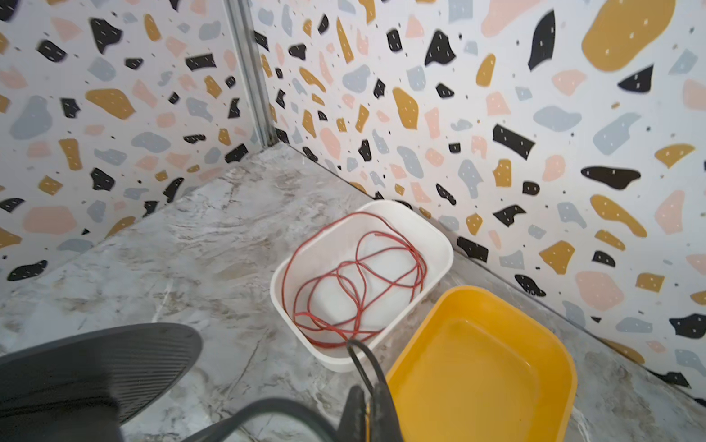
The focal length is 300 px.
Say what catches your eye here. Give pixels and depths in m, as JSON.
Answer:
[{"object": "glossy yellow tub", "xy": [481, 381], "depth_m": 0.369}]

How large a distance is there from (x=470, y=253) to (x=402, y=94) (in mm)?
270

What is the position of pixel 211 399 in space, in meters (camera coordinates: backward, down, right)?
(-0.368, 0.200, -0.167)

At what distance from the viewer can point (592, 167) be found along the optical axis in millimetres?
329

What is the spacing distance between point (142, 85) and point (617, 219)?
2.366 ft

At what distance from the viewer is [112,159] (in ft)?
1.81

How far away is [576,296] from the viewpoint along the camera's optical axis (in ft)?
1.38

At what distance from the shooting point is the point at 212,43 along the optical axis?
1.915 feet

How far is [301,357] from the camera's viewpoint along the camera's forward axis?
39.8cm

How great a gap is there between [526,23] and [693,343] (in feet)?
1.32

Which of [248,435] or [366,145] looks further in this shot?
[366,145]

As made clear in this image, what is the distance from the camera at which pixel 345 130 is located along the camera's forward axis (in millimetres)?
571

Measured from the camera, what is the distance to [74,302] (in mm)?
457

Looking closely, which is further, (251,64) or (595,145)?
(251,64)

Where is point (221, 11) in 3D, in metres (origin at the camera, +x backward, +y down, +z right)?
(-0.570, -0.353, -0.237)

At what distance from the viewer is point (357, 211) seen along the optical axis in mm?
473

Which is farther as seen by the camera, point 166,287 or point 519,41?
point 166,287

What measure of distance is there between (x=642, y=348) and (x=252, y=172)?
70.1 centimetres
